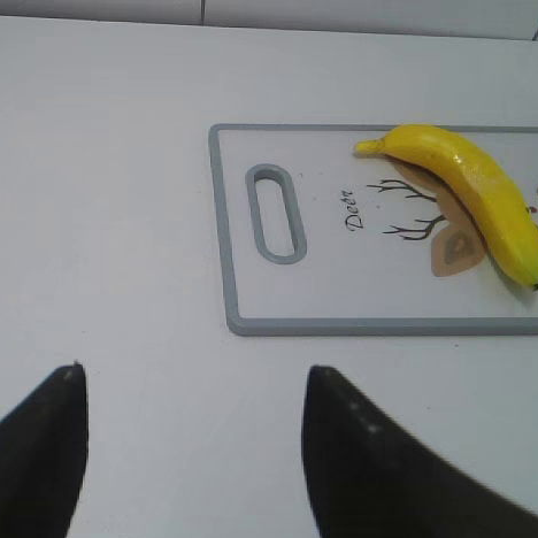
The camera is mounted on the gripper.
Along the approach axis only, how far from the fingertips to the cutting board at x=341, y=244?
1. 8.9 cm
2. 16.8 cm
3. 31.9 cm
3
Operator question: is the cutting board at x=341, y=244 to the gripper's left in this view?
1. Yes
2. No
2
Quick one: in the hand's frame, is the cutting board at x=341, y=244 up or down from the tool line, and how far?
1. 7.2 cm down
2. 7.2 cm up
1
